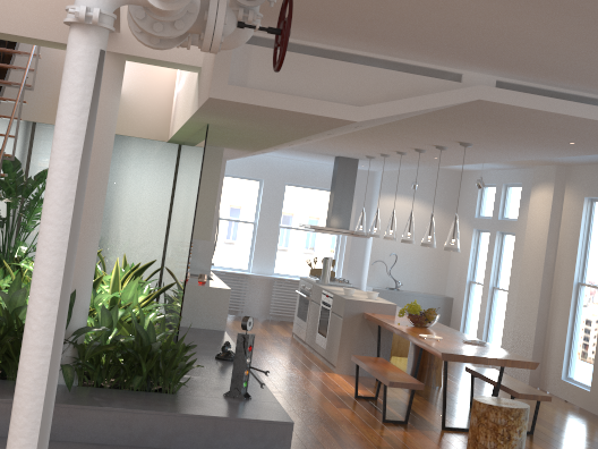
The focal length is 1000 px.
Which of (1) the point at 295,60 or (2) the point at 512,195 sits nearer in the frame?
(1) the point at 295,60

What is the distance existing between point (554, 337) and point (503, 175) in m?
3.08

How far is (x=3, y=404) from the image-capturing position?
6.15 meters

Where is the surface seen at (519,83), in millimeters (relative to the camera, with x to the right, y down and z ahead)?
(1393, -894, 6241)

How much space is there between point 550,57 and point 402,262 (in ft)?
34.5

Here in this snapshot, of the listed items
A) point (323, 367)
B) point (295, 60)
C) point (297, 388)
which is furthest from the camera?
point (323, 367)

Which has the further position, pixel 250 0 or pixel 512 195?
pixel 512 195

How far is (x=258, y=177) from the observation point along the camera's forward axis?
52.0 ft

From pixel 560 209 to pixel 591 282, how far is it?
3.87ft

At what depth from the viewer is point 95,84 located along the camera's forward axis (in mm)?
2933

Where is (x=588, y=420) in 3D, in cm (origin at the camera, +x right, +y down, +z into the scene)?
(295, 200, 1008)

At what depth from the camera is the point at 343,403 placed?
30.9 ft

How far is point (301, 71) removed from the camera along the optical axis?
19.7 ft

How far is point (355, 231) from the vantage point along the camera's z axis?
41.2 ft

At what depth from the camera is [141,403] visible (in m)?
6.50

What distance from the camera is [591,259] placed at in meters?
11.3

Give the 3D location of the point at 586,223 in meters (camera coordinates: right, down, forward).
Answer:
(3.32, 0.00, 11.39)

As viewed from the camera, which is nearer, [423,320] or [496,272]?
[423,320]

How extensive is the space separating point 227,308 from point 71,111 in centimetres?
796

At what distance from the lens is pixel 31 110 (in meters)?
10.9

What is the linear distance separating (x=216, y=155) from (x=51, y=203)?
7.82 metres

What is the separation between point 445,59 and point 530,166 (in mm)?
7144

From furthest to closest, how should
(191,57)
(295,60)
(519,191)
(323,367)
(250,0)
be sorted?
(519,191), (323,367), (191,57), (295,60), (250,0)
